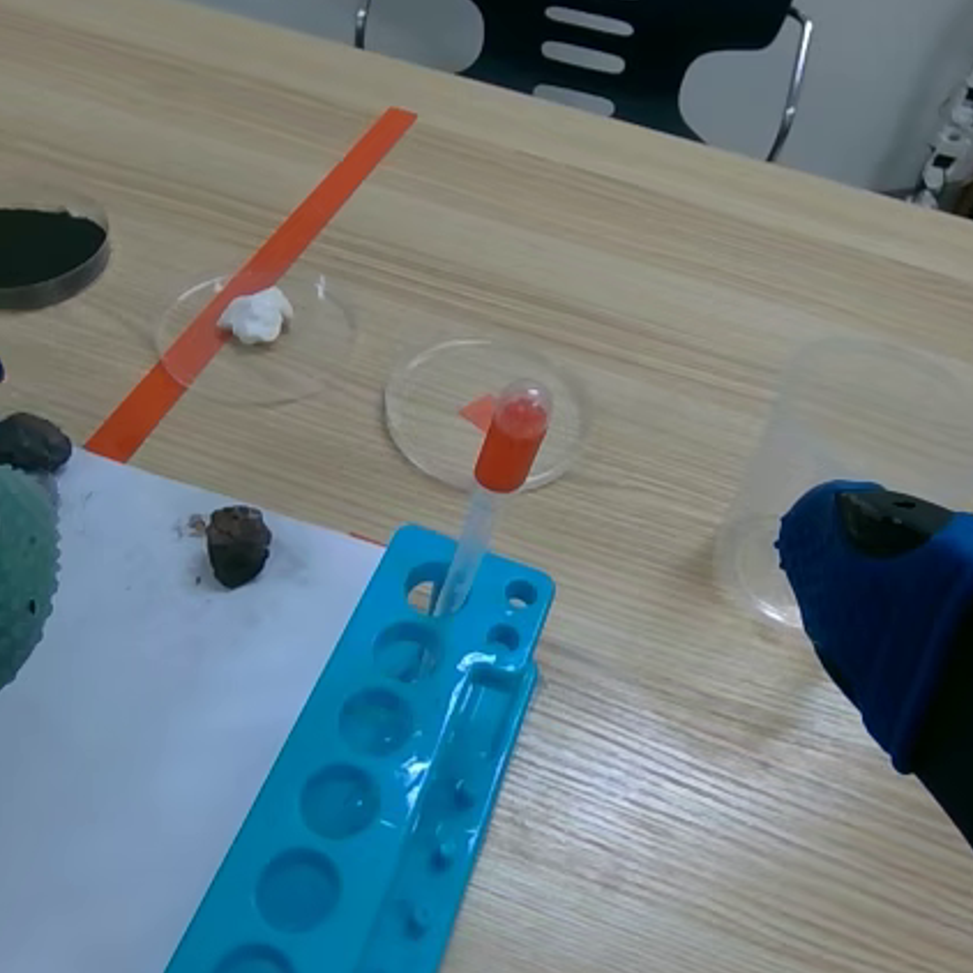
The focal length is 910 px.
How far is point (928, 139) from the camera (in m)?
1.783
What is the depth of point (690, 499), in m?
0.392
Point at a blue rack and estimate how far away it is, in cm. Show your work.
Location: (379, 794)
Edges: (271, 774), (467, 877)
Apparent size = sqrt((467 - 271)**2 + (877 - 774)**2) = 221 px
True size ~ 5.7 cm
Distance from the camera = focal length * true size / apparent size = 910 * 5.7 / 221 = 23.5 cm
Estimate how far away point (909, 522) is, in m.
0.095
